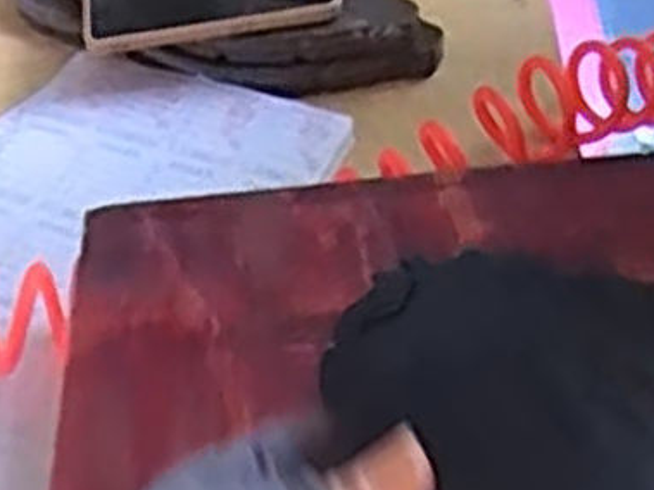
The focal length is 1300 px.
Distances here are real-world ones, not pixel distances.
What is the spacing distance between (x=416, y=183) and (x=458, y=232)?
0.041m

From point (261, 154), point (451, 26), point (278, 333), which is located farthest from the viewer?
point (451, 26)

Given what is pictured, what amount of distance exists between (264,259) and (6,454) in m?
0.158

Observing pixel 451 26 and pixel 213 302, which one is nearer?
pixel 213 302

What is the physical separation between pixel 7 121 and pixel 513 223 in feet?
1.243

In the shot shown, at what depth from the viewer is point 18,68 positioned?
0.884 m

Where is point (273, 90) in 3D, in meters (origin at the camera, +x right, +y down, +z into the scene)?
(-0.034, -0.099, 0.833)

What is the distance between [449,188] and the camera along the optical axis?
0.631 m

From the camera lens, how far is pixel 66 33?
886mm

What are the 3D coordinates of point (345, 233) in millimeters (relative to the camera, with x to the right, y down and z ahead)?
(9, -6, 624)

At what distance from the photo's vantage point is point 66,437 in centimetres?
55.9

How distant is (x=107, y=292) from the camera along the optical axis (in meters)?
0.613

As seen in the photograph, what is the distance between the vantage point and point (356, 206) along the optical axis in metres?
0.632

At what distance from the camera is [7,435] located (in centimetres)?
63.8

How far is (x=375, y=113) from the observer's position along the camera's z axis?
2.772ft

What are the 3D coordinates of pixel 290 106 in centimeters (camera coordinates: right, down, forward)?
(-2.3, -8.7, 80.9)

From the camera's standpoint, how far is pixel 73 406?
56.8cm

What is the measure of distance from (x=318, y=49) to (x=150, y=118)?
0.374ft

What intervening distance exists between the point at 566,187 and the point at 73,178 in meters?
0.316

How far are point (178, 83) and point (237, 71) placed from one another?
38 mm

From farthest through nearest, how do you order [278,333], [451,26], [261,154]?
[451,26] → [261,154] → [278,333]

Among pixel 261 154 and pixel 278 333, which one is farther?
pixel 261 154

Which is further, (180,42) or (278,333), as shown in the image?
(180,42)
